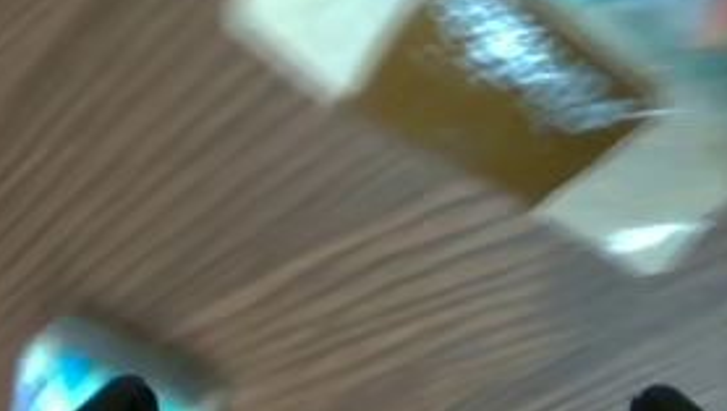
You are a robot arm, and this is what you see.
- Could you estimate how far pixel x=560, y=399 is from the camera? Use mm. A rough figure will do.
- 295 mm or so.
- How far from the camera would you say pixel x=555, y=354 is? Use mm. A rough figure will do.
- Close to 289 mm.
- Measure how far pixel x=560, y=399 and pixel x=555, y=354 are from each other. Use mm. A rough figure will do.
- Just about 17 mm.
- Give me the depth of pixel x=338, y=184. Use mm. A rough figure will do.
- That's 293 mm.
- Tell me which of pixel x=615, y=257 and pixel x=681, y=87 is more distant from the lens.
- I think pixel x=615, y=257.
- please estimate depth for pixel x=325, y=291
Use mm. A rough figure will do.
- Close to 311 mm.
- Pixel x=142, y=48: more than 200 mm from the lens or not?
- Yes.
